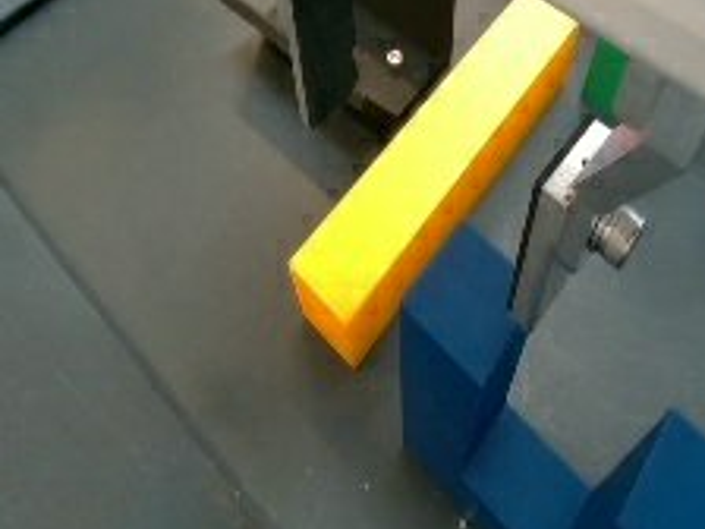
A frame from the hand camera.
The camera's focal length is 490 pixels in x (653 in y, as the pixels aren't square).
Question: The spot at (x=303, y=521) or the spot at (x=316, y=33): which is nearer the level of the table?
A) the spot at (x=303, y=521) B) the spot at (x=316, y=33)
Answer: A)

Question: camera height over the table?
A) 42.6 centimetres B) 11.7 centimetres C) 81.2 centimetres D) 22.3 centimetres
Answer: D)

